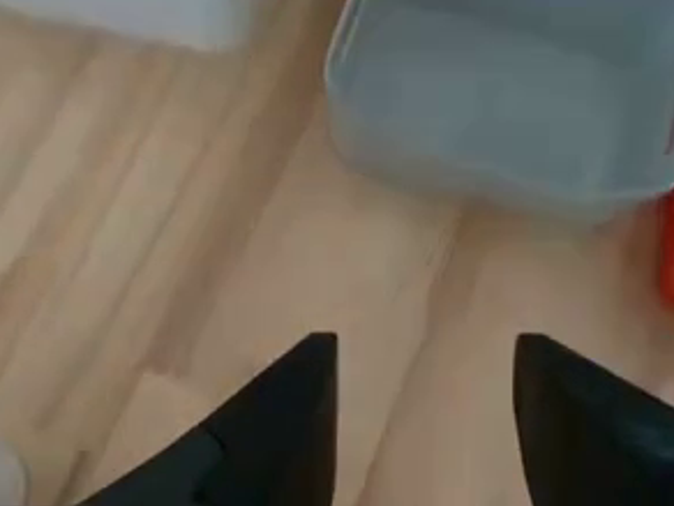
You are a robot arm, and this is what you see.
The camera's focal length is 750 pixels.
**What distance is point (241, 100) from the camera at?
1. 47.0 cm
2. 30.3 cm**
1. 47.0 cm

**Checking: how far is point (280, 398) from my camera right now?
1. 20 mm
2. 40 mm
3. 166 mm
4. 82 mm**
4. 82 mm

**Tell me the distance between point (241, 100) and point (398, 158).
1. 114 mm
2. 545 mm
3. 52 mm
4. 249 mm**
1. 114 mm

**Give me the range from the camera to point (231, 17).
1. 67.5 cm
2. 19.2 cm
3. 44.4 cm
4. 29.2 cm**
3. 44.4 cm

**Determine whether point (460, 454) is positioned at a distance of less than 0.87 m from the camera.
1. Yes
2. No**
1. Yes

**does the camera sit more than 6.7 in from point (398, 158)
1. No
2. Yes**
2. Yes

